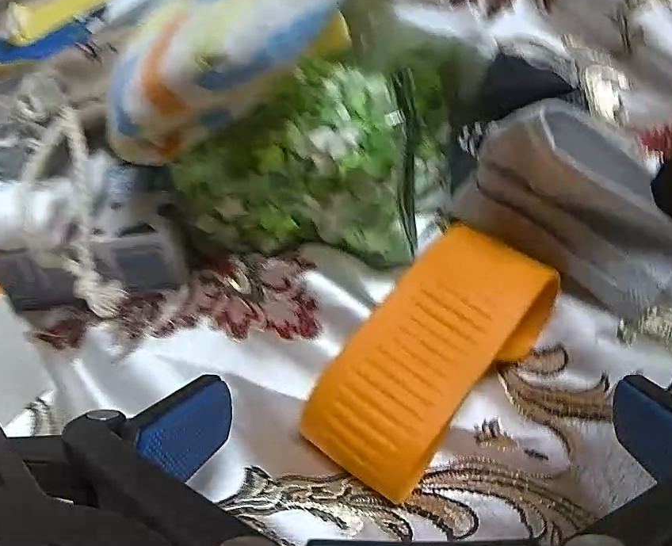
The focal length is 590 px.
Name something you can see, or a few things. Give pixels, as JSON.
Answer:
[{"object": "orange band", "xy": [432, 353]}]

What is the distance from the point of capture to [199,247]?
25.0 cm

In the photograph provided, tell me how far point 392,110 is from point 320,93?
33 millimetres

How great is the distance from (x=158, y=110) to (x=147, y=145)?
0.087ft

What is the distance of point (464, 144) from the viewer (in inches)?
10.05

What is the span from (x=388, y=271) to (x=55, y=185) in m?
0.138

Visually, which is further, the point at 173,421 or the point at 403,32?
the point at 403,32

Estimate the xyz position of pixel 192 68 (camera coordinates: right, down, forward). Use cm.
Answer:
(-4.1, -5.6, 15.5)

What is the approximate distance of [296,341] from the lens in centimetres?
22.0

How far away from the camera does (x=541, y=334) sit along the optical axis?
0.209 m

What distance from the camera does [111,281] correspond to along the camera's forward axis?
9.01 inches

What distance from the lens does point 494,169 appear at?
195mm

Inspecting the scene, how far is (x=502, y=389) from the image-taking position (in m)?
0.198

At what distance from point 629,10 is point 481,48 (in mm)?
165

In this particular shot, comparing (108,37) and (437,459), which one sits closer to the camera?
(437,459)

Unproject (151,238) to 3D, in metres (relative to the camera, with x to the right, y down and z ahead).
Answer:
(-0.074, -0.013, 0.229)

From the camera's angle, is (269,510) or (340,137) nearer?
(269,510)

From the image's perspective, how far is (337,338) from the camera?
0.720 ft
